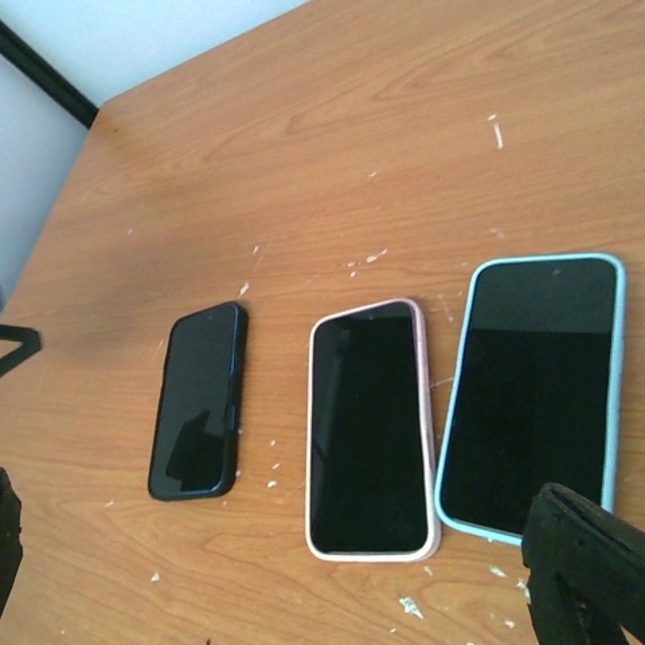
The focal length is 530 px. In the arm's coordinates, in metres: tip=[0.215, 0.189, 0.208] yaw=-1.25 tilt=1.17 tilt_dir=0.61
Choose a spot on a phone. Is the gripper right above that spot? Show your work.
Phone: pixel (534, 399)
Going straight down, the gripper lands at: (527, 601)
Offset right in the image: about 0.027 m
Offset up in the image: about 0.086 m
Image right, in the arm's axes = (cos(yaw), sin(yaw)) = (cos(-1.25), sin(-1.25)) = (0.315, -0.949)
Image up, in the arm's axes = (-sin(yaw), cos(yaw)) = (0.949, 0.315)
Move = offset right * image right + offset up * image up = 0.027 * (0.315, -0.949) + 0.086 * (0.949, 0.315) = (0.090, 0.001) m
New position = tip + move = (0.215, 0.189) + (0.090, 0.001) = (0.305, 0.190) m
Distance to move = sqrt(0.090^2 + 0.001^2) = 0.090 m
Lined up (within 0.02 m)? 0.090 >= 0.02, so no
